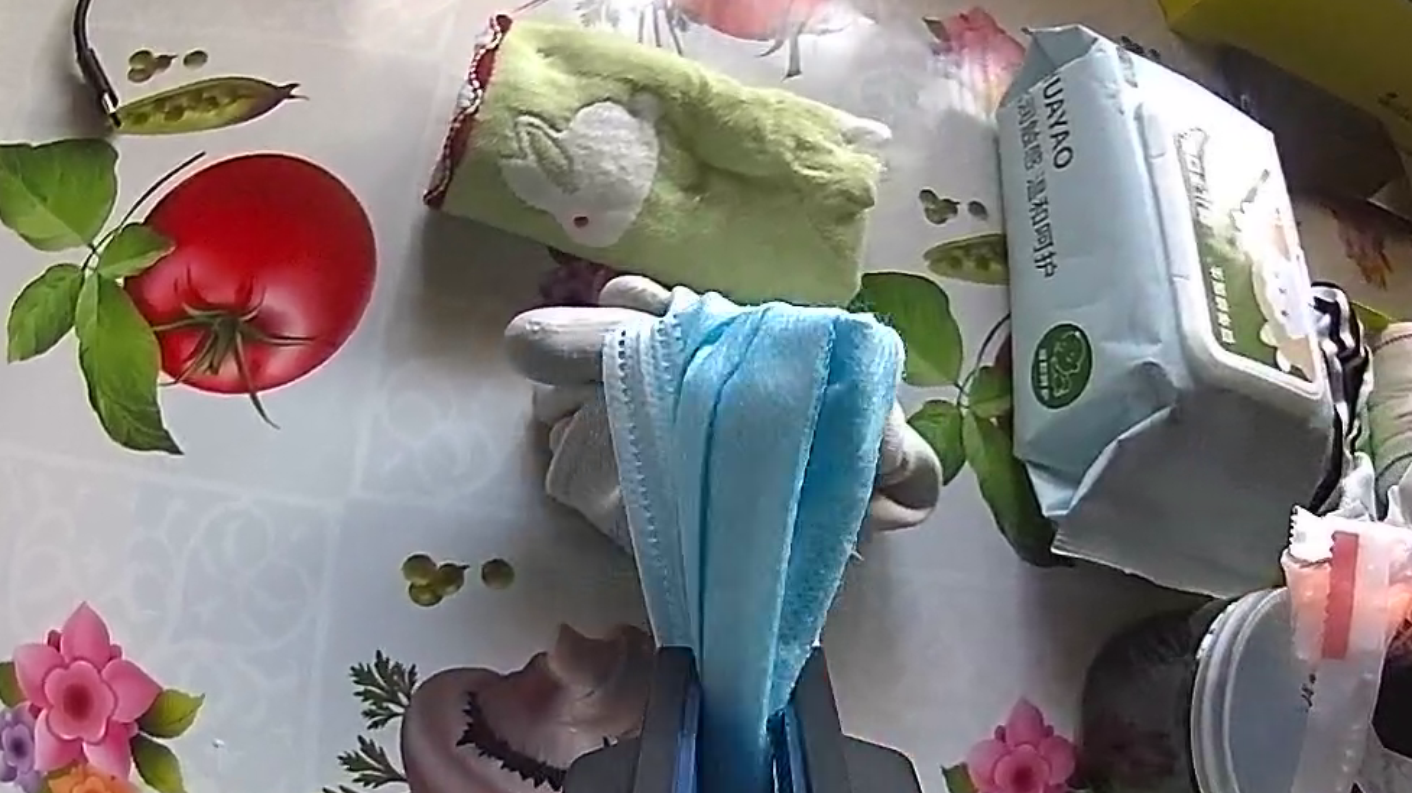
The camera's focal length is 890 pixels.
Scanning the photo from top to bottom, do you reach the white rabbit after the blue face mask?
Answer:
no
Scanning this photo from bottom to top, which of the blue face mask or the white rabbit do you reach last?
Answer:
the white rabbit
